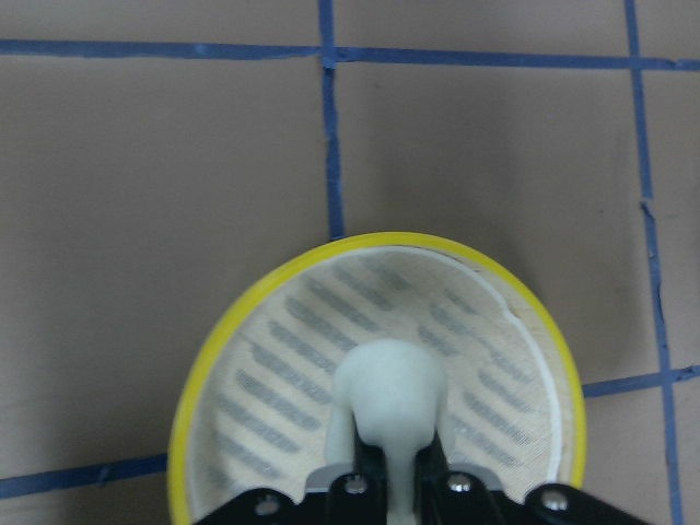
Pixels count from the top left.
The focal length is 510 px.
Tell me whether the point at (616, 34) is closer to the camera than the point at (329, 19).
A. Yes B. No
B. No
Tell which is farther away: the point at (234, 195) or the point at (527, 160).
A. the point at (234, 195) B. the point at (527, 160)
B. the point at (527, 160)
Guess how far the point at (33, 396) is from the lens.
A. 40.5cm B. 18.3cm C. 12.3cm D. 27.3cm
D. 27.3cm
dist the point at (234, 195) to the point at (616, 34)?
A. 54.7cm B. 18.0cm C. 10.3cm D. 31.3cm
D. 31.3cm
Using depth, how far is the point at (33, 396) from the point at (527, 160)?
A. 7.5cm B. 34.1cm C. 16.0cm
B. 34.1cm
how far between the point at (453, 278) and the point at (329, 19)
A. 18.6cm B. 28.4cm C. 43.5cm D. 12.1cm
A. 18.6cm
